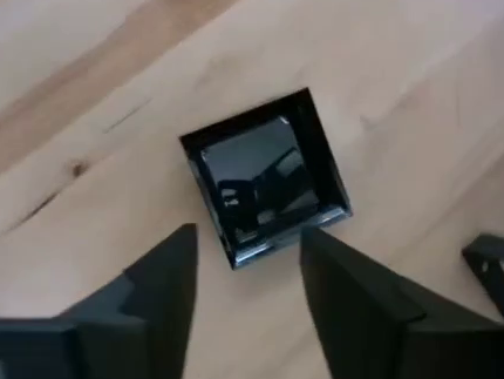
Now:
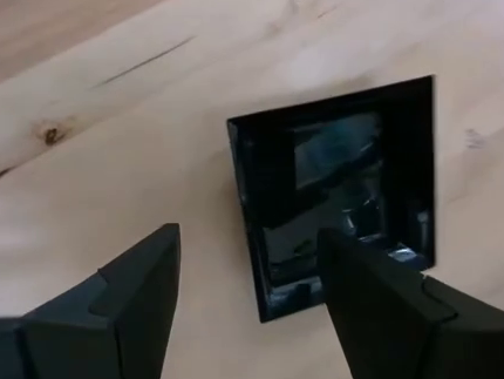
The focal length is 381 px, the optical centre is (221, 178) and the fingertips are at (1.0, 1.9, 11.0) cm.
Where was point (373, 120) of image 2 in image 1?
[283, 124]
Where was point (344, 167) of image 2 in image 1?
[272, 158]
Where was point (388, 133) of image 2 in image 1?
[293, 129]
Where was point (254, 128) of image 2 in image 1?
[201, 141]
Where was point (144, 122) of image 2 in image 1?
[133, 152]
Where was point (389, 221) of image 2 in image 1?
[317, 191]
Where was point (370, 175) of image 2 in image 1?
[293, 161]
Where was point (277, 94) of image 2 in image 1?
[214, 119]
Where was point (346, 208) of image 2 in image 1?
[284, 187]
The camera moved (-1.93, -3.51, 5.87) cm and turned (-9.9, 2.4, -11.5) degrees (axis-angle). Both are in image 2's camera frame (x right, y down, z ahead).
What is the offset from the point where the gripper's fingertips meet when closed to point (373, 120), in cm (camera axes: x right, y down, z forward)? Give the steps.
In image 1: (283, 124)
Lens distortion: small
Corrected for the turn = (283, 124) rotated by (9.9, -2.4, 11.5) degrees = (285, 68)
Parallax in x = 285 − 373 = -88 px
Pixels from centre = 285 − 221 = 64 px
Depth = (focal length × move right − pixels from centre × move ahead) ÷ parallax = (381 × (-1.93) − 64 × 5.87) ÷ (-88) = (-735.33 − 375.68) ÷ (-88) = -1111.01 ÷ (-88) = 12.6 cm
Right of the camera = (x − centre x) × depth ÷ focal length = (373 − 221) × 12.6 ÷ 381 = 5.0 cm
Down from the camera = (y − centre y) × depth ÷ focal length = (120 − 178) × 12.6 ÷ 381 = -1.9 cm
From the fingertips = (right, down, depth) − fingertips = (5.0, -1.9, 12.6) − (1.0, 1.9, 11.0) = (4.0, -3.8, 1.6) cm
Is that point where the fingertips would close? no
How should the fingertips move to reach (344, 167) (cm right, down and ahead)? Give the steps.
In image 1: (272, 158)
Lens distortion: small
Corrected for the turn = (272, 158) rotated by (9.9, -2.4, 11.5) degrees = (267, 101)
Parallax in x = 267 − 344 = -77 px
Pixels from centre = 267 − 221 = 46 px
Depth = (focal length × move right − pixels from centre × move ahead) ÷ parallax = (381 × (-1.93) − 46 × 5.87) ÷ (-77) = (-735.33 − 270.02) ÷ (-77) = -1005.35 ÷ (-77) = 13.1 cm
Right of the camera = (x − centre x) × depth ÷ focal length = (344 − 221) × 13.1 ÷ 381 = 4.2 cm
Down from the camera = (y − centre y) × depth ÷ focal length = (167 − 178) × 13.1 ÷ 381 = -0.4 cm
From the fingertips = (right, down, depth) − fingertips = (4.2, -0.4, 13.1) − (1.0, 1.9, 11.0) = (3.2, -2.3, 2.1) cm
Is that point where the fingertips would close? no
